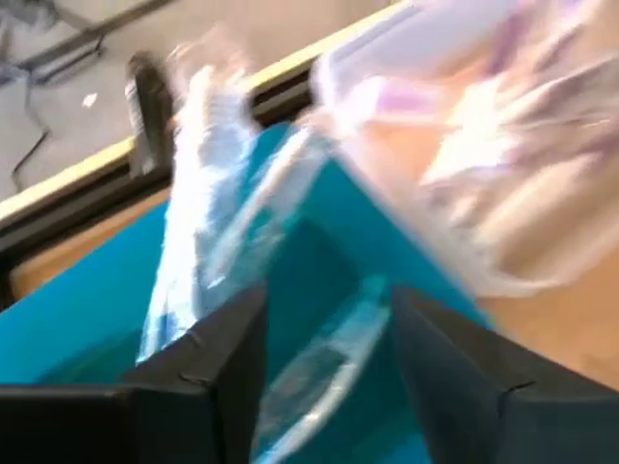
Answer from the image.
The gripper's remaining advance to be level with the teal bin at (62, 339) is 4.8 centimeters.
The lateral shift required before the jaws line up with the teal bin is 10.4 centimeters left.
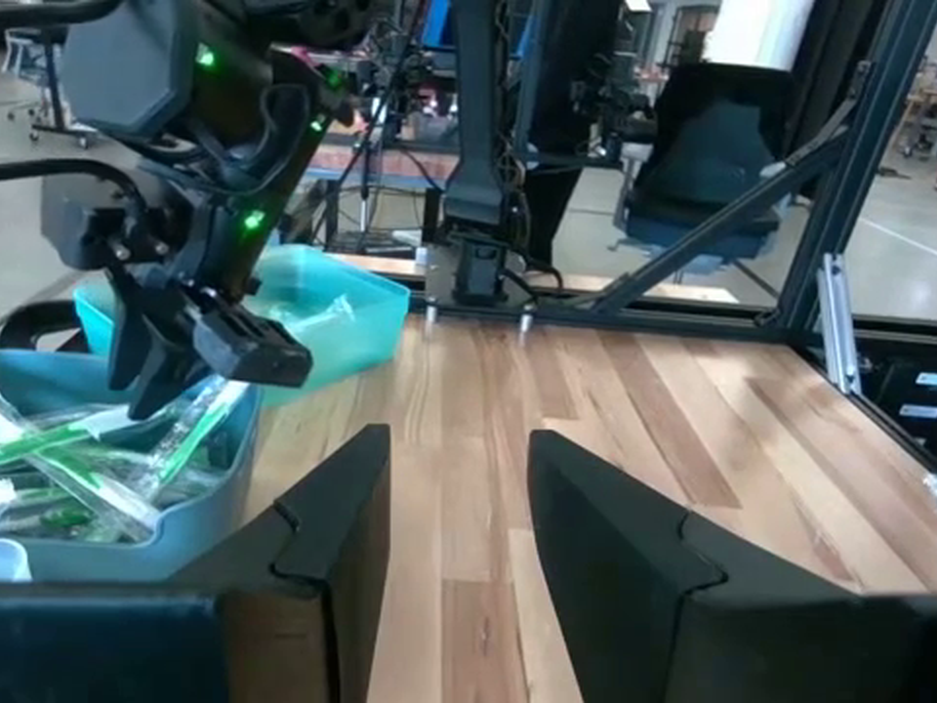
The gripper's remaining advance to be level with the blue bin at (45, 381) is 29.6 centimeters.
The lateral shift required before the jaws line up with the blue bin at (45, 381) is 25.4 centimeters left.
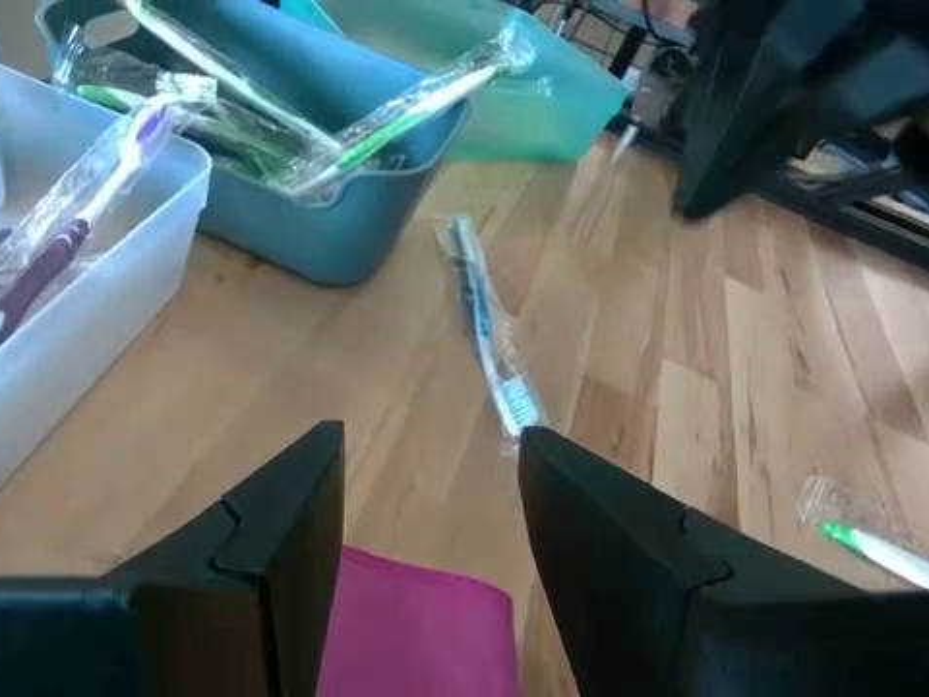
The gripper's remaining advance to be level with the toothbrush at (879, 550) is 15.4 centimeters.
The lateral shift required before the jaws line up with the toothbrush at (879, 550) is 23.3 centimeters right.
